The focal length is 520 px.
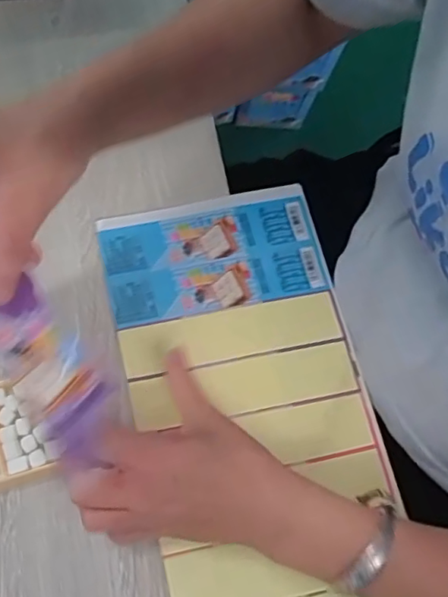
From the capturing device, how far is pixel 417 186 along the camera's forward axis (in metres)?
0.329

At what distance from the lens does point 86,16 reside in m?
0.476

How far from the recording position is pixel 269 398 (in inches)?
15.74

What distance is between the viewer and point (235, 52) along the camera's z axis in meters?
0.337

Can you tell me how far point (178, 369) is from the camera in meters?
0.365

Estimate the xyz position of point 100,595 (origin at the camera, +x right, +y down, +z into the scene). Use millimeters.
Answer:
(-85, 198, 341)

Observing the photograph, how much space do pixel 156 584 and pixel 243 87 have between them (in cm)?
33.8

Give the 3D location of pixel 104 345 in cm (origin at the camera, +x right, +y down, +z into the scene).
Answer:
(-9.4, 3.5, 38.7)

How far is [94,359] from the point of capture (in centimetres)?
38.2

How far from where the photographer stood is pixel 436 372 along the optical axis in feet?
1.215

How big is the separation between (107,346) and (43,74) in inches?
10.47

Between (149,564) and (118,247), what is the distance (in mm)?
231

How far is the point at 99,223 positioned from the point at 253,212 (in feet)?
0.414

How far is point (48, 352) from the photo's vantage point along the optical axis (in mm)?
376

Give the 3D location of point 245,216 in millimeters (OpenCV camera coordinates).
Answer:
(12, -67, 437)

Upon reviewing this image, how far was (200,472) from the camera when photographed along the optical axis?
304 mm

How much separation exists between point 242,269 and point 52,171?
0.203 meters
